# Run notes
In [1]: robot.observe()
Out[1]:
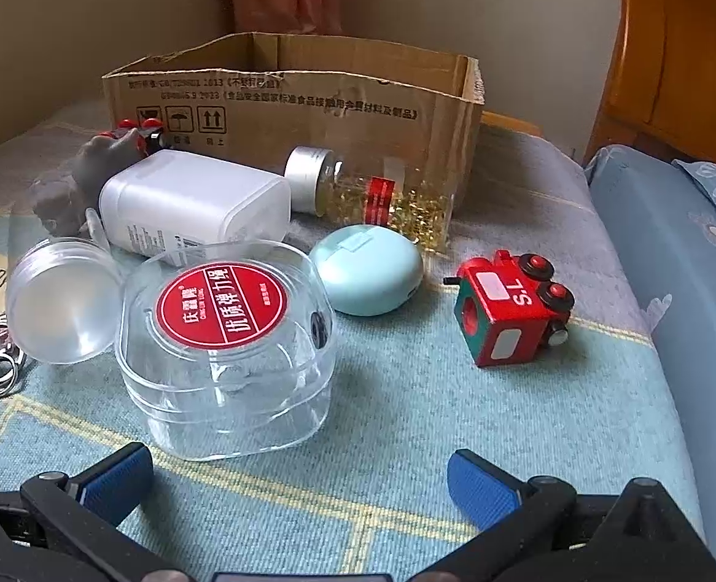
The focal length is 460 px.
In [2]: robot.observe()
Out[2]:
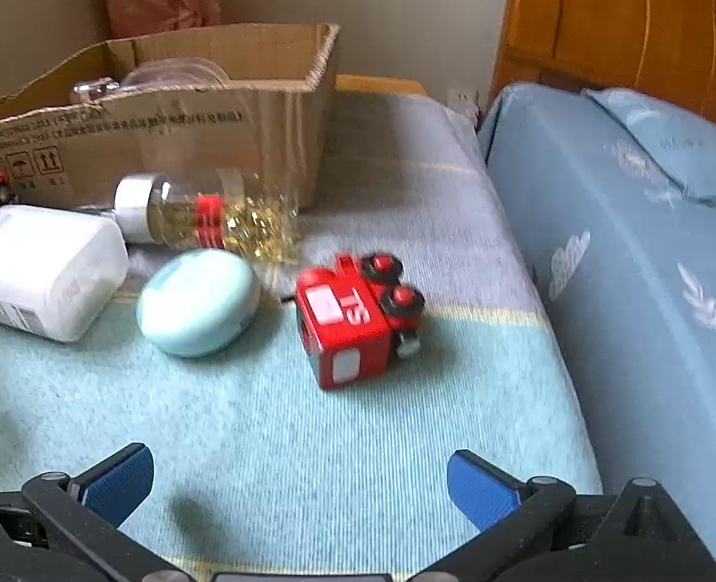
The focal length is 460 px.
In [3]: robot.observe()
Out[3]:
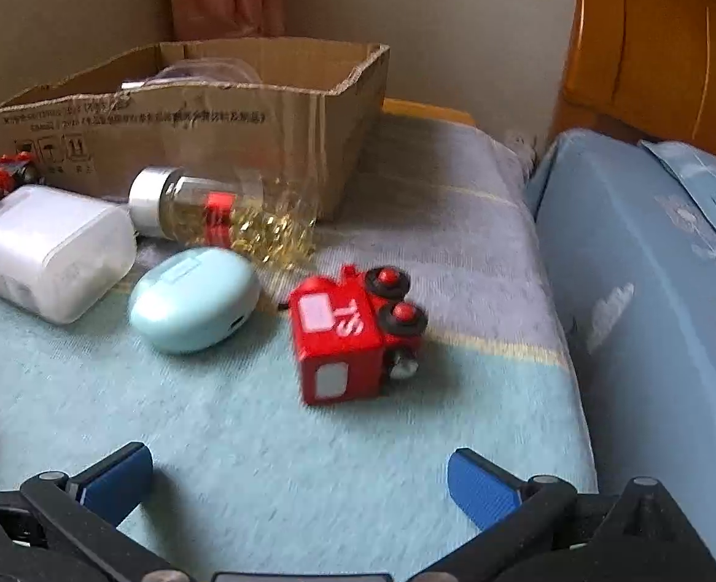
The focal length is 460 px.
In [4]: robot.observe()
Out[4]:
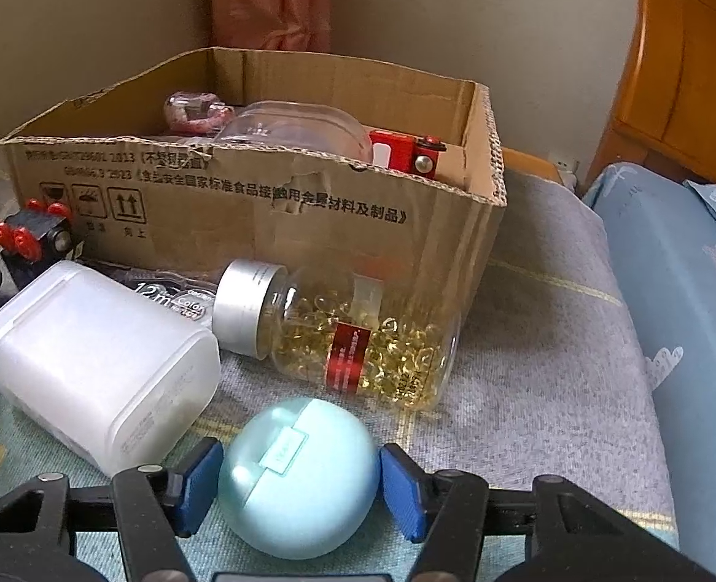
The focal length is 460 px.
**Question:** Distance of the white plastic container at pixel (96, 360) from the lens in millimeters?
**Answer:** roughly 133 millimeters

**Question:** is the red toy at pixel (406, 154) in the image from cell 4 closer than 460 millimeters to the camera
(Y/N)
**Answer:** Y

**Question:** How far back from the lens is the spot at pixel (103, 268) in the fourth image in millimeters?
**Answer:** roughly 218 millimeters

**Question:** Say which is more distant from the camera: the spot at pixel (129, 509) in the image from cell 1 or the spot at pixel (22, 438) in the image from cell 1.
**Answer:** the spot at pixel (22, 438) in the image from cell 1

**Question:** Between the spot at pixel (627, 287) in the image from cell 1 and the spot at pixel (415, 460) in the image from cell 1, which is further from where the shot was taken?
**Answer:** the spot at pixel (627, 287) in the image from cell 1

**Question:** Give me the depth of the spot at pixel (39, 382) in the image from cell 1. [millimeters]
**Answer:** roughly 156 millimeters

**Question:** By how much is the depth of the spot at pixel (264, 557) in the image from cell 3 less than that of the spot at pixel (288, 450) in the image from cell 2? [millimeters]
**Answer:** 42 millimeters

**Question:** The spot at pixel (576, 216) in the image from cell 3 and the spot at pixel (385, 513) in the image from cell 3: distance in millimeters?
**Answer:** roughly 824 millimeters

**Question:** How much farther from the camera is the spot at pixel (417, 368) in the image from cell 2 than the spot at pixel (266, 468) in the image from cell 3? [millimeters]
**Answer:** 52 millimeters

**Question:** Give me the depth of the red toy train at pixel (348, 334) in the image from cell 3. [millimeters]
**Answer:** roughly 158 millimeters

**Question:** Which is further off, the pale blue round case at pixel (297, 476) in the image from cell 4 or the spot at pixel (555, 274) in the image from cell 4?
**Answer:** the spot at pixel (555, 274) in the image from cell 4

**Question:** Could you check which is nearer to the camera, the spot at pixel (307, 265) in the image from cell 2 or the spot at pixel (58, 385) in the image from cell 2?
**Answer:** the spot at pixel (58, 385) in the image from cell 2

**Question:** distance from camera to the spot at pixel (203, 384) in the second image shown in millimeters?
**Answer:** roughly 179 millimeters

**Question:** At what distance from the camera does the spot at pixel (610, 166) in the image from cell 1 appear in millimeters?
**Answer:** roughly 907 millimeters

